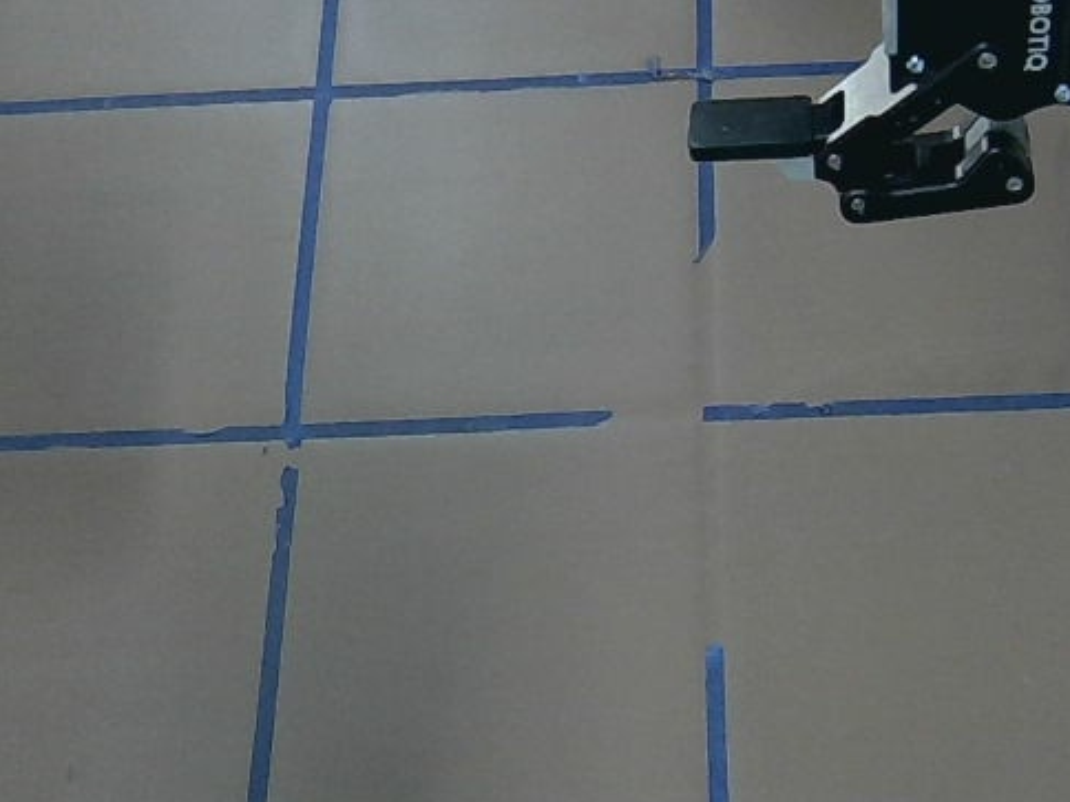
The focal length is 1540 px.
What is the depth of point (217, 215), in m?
0.96
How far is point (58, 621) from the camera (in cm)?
85.5
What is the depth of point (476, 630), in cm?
83.6
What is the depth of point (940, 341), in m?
0.90
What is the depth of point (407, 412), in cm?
89.8
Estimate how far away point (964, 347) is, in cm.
89.7
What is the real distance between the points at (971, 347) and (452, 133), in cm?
35.3
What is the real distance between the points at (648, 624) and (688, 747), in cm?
7.1
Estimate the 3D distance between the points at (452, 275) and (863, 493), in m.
0.28
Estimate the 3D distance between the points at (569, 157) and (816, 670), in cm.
35.8
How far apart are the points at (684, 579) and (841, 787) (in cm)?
13.9
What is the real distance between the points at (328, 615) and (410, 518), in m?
0.07
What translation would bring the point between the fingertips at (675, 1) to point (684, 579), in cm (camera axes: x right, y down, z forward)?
0.4, 20.2, 40.5
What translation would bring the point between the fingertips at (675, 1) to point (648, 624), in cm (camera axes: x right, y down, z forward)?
-1.5, 22.5, 39.5
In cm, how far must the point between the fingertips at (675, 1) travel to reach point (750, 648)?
45.7
